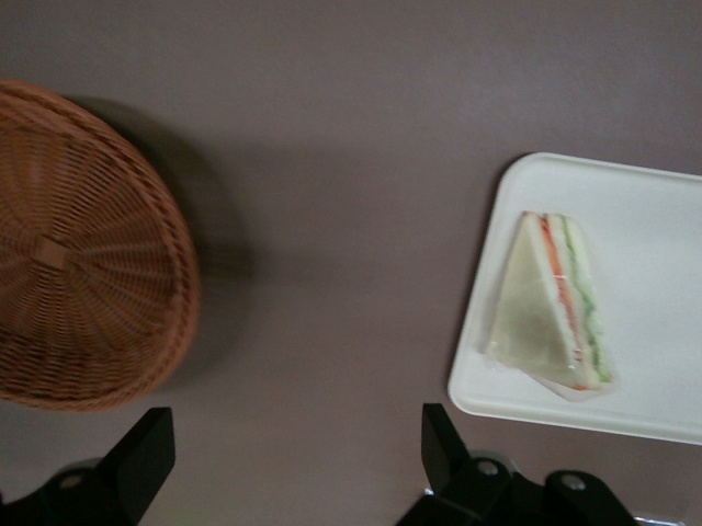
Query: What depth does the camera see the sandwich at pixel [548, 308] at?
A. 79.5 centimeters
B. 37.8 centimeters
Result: B. 37.8 centimeters
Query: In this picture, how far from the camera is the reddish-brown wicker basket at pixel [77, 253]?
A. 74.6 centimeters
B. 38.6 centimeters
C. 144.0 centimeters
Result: B. 38.6 centimeters
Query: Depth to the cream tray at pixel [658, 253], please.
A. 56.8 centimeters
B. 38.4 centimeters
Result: B. 38.4 centimeters
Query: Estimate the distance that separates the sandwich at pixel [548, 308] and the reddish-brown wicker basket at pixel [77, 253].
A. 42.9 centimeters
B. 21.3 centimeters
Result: A. 42.9 centimeters
